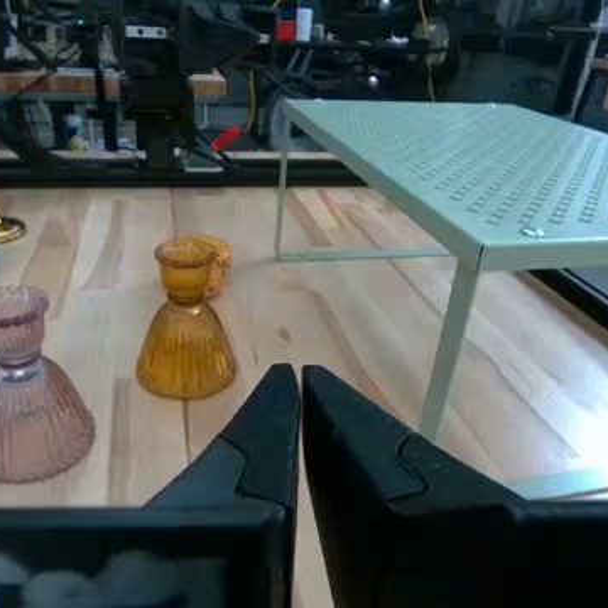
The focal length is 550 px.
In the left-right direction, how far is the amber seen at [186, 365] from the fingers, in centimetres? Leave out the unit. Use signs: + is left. +5.8
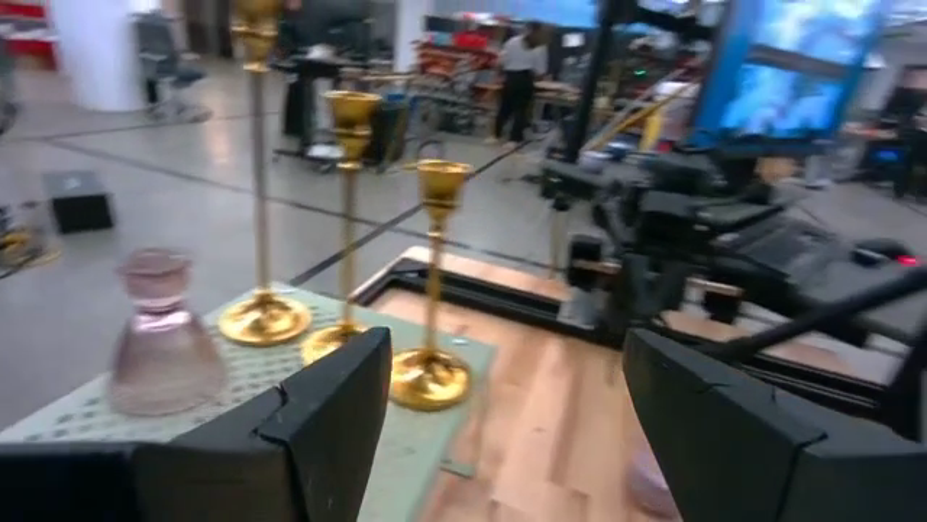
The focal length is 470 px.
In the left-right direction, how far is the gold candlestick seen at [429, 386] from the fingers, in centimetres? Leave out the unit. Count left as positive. +3.7
